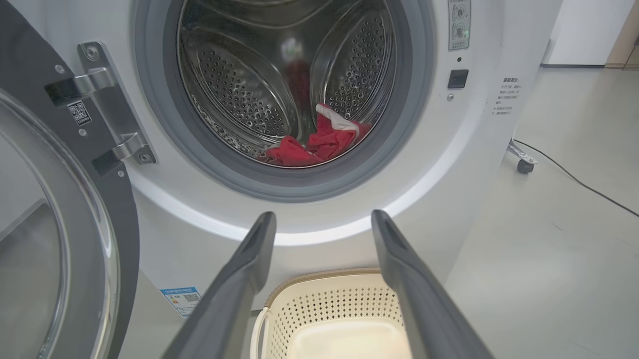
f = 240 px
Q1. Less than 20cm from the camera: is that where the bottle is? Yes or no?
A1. Bottle not visible

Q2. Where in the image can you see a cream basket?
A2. x=329, y=304

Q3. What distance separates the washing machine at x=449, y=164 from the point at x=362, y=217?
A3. About 14.3cm

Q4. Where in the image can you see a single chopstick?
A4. No single chopstick in view

